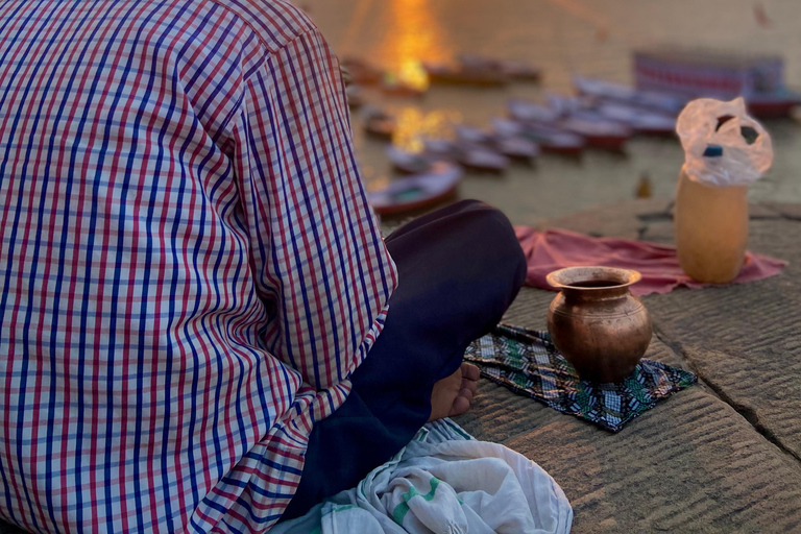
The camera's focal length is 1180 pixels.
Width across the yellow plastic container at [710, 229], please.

~12 centimeters

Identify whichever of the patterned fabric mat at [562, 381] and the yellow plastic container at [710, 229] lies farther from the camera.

the yellow plastic container

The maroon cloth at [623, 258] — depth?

~215 centimeters

